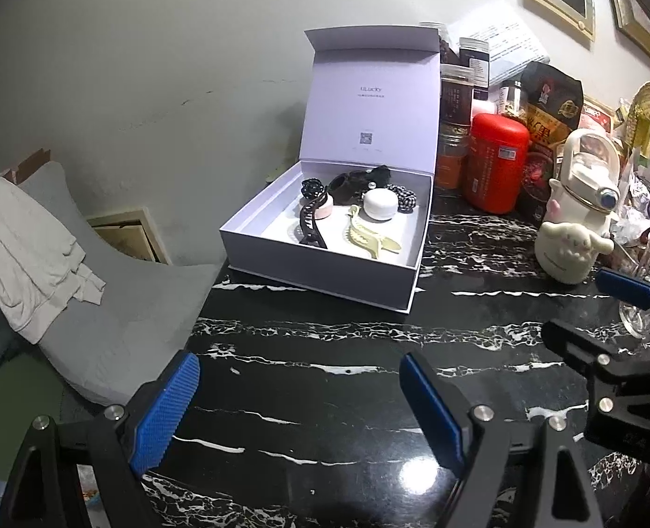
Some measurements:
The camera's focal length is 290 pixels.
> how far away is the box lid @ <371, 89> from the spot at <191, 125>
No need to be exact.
Approx. 443 mm
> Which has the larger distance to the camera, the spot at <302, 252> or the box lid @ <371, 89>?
The box lid @ <371, 89>
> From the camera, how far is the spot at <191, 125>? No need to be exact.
Approx. 593 mm
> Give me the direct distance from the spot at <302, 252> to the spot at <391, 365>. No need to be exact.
Approx. 141 mm
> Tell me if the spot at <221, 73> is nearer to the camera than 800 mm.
Yes
